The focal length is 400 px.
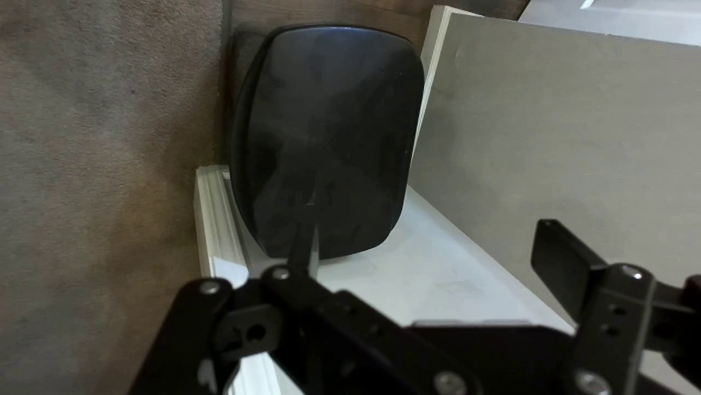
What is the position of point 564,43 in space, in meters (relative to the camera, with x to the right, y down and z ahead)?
(0.431, -0.314, 0.814)

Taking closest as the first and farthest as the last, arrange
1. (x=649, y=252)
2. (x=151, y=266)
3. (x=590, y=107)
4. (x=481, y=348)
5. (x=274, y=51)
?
(x=481, y=348)
(x=274, y=51)
(x=649, y=252)
(x=590, y=107)
(x=151, y=266)

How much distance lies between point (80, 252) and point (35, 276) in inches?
5.15

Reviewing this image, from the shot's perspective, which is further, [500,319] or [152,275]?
[152,275]

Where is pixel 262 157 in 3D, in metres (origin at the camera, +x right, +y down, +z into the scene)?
(-0.134, -0.061, 0.599)

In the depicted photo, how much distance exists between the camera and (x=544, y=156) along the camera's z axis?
0.86 meters

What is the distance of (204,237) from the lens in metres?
0.84

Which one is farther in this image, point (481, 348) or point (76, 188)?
point (76, 188)

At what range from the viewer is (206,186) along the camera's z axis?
1046 mm

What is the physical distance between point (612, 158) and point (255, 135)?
63.0 cm

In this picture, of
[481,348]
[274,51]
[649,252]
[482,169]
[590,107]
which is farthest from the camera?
[482,169]

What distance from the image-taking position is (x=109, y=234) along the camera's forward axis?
1150 millimetres

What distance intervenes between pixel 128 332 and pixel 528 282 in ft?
4.00

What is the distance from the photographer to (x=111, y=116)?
1024mm

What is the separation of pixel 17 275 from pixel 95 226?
0.776 feet

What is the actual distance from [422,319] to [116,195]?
0.90m

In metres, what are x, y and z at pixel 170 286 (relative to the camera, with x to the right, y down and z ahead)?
(-0.586, 0.285, 1.296)

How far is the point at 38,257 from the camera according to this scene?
1.10m

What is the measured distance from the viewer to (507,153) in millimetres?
947

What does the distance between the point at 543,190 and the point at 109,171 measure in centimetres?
108.3

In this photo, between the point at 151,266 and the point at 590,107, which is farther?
the point at 151,266

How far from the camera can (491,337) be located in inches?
3.66

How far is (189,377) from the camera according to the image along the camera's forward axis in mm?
78
